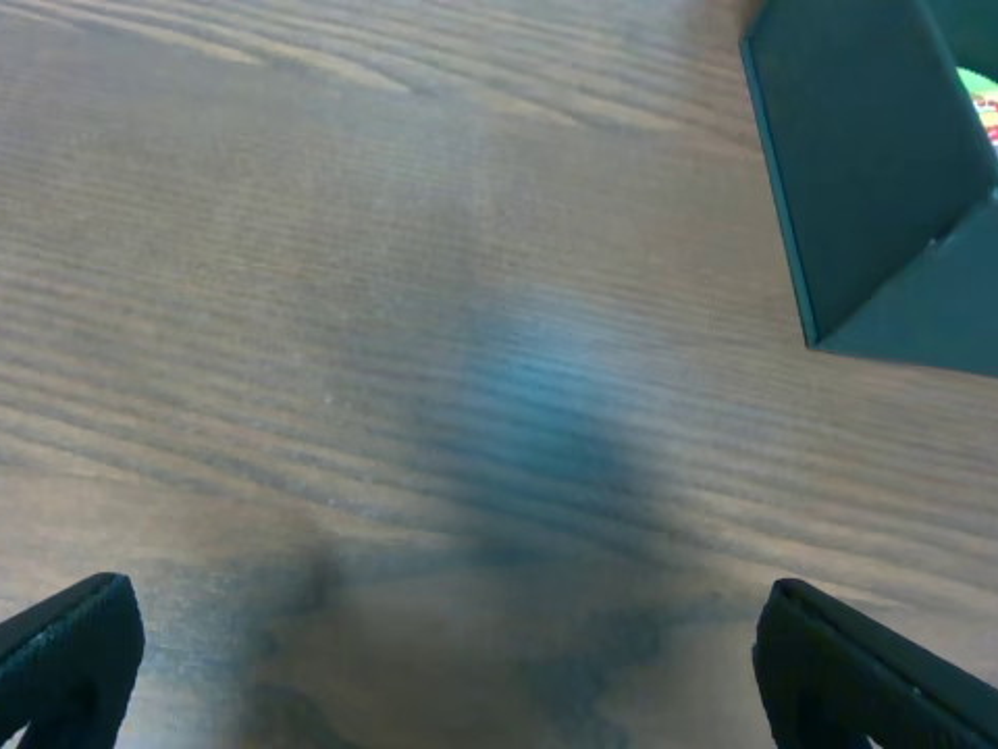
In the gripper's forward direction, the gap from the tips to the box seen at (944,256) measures 4.7 inches.
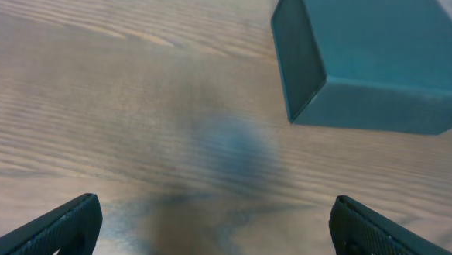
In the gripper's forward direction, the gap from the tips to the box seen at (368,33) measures 8.1 inches.
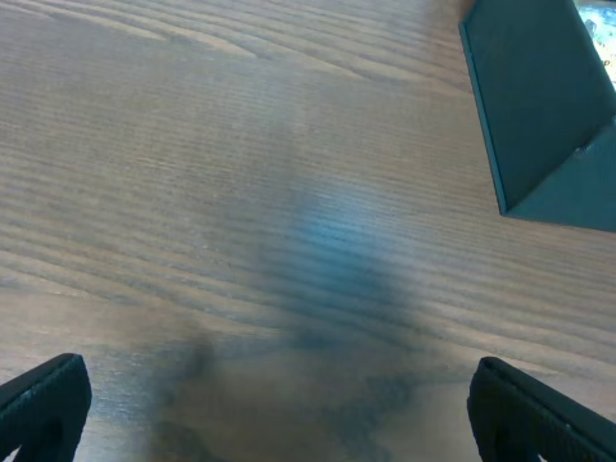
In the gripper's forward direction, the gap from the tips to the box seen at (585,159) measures 4.7 inches.
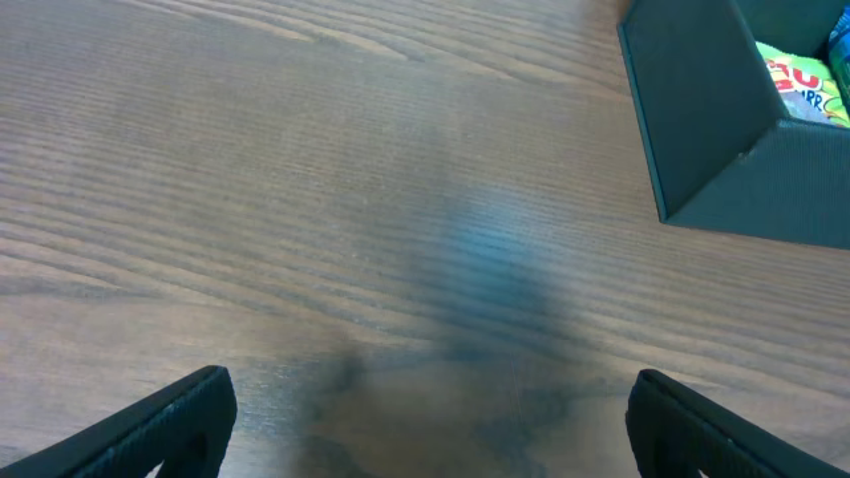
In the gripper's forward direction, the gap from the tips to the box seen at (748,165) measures 4.7 inches.
